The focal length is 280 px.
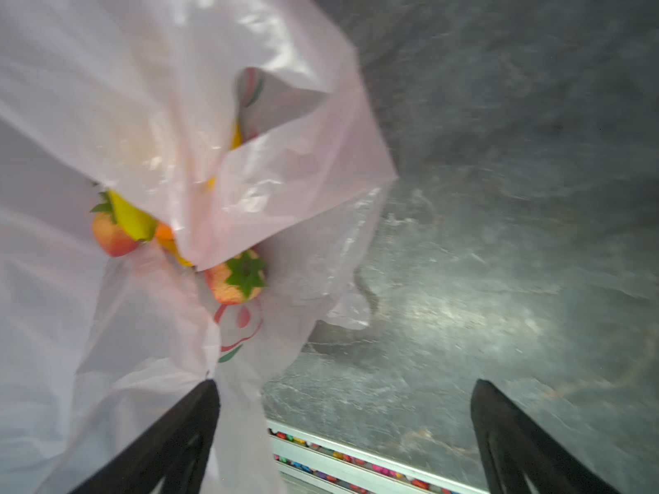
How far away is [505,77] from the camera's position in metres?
0.157

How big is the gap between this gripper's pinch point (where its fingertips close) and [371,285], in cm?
13.2

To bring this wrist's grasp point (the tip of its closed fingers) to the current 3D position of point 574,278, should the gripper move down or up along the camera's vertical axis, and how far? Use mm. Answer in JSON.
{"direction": "up", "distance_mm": 29}

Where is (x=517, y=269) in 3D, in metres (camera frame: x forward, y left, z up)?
(0.173, -0.121, -0.013)

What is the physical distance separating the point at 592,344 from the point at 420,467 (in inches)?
6.43

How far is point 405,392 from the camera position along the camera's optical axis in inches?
8.96

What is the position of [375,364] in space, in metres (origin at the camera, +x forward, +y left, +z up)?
(0.235, -0.040, -0.093)

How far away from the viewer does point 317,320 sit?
0.837ft

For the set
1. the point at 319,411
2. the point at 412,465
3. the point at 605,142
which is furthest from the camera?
the point at 319,411

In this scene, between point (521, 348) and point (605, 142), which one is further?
point (521, 348)

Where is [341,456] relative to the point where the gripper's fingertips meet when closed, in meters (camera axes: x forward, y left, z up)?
(0.185, -0.009, -0.146)

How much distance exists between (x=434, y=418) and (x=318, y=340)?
111 millimetres

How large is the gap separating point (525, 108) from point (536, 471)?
17.0cm

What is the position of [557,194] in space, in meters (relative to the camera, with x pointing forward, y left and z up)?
(0.156, -0.134, 0.029)

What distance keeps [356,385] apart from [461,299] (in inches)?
4.75

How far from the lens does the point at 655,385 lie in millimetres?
151

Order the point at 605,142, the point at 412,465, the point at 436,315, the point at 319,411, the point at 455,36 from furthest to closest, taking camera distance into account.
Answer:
the point at 319,411, the point at 412,465, the point at 436,315, the point at 455,36, the point at 605,142

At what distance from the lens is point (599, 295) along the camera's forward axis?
0.510ft

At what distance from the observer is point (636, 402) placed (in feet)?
0.516

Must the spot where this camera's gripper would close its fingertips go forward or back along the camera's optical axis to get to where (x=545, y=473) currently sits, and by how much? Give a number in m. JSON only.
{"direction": "back", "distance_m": 0.038}

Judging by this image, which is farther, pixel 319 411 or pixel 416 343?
pixel 319 411

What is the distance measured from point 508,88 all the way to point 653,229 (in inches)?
4.16

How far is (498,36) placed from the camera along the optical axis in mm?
154

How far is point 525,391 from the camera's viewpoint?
184 millimetres

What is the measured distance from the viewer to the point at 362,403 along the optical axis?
0.250m

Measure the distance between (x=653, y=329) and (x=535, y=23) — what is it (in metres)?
0.174
